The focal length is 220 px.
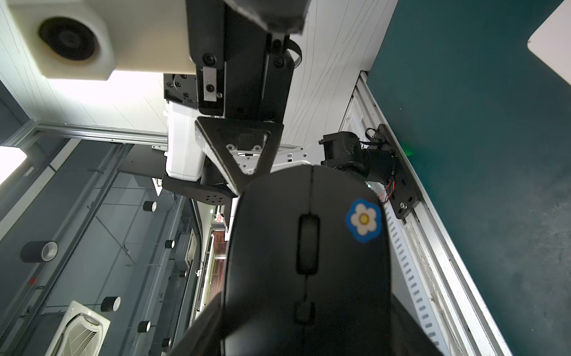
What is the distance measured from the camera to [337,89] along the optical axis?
636 millimetres

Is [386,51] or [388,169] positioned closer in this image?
[388,169]

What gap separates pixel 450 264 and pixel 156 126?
0.835m

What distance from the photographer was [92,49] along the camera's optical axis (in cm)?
11.9

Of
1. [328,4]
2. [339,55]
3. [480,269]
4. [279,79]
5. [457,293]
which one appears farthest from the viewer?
[339,55]

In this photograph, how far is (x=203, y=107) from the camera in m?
0.164

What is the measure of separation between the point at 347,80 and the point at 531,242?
0.516 metres

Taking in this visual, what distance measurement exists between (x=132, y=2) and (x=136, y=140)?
0.799 metres

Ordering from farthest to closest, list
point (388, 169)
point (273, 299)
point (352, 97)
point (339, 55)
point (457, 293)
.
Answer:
1. point (352, 97)
2. point (339, 55)
3. point (388, 169)
4. point (457, 293)
5. point (273, 299)

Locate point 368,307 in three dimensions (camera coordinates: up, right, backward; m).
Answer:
(-0.039, 0.027, -0.070)

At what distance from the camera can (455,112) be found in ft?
1.015

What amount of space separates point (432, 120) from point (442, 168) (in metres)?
0.079

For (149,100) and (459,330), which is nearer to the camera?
(459,330)

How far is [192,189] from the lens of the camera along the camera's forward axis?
1.318 ft

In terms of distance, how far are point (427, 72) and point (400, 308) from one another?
1.363 ft

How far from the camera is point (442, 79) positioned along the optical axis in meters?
0.338

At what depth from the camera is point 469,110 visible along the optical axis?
0.288 m

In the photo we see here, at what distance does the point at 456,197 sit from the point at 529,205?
8.5 centimetres

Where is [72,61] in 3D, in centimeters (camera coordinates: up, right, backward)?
(5.4, -10.5, -11.8)

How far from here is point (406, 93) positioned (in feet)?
1.374

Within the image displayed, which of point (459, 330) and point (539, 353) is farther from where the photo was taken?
point (459, 330)

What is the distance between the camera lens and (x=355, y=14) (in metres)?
0.494

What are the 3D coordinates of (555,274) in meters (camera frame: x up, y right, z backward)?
(-0.083, 0.248, -0.191)
